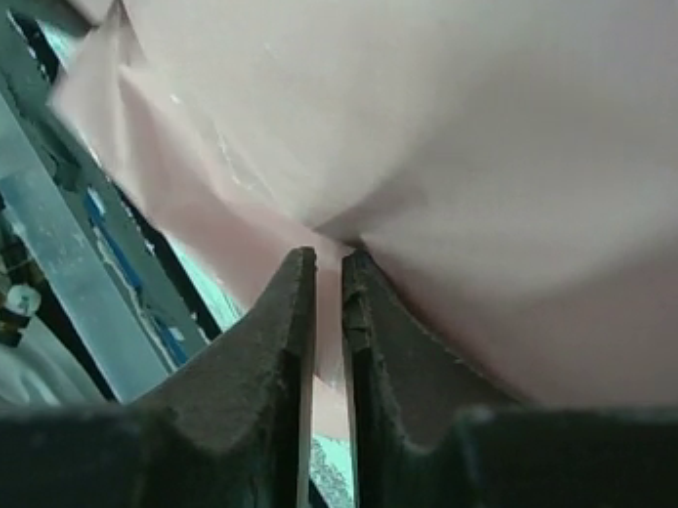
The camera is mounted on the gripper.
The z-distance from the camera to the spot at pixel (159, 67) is 170 mm.
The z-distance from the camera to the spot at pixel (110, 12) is 169 mm.
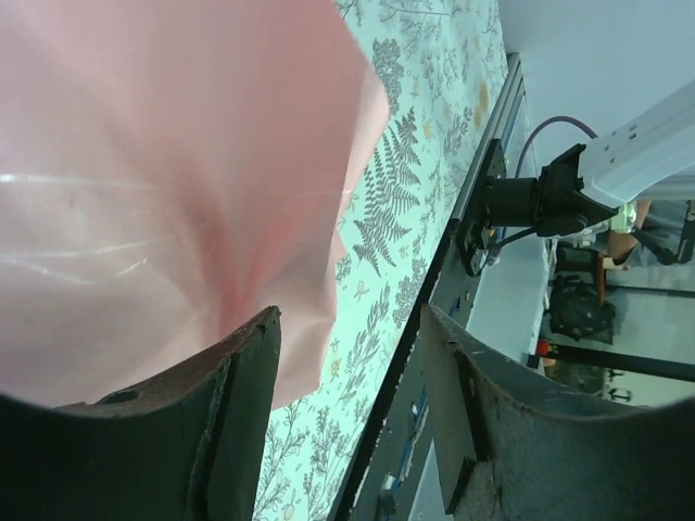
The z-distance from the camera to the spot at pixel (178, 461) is 64 mm.
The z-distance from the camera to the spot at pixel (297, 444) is 274 mm.
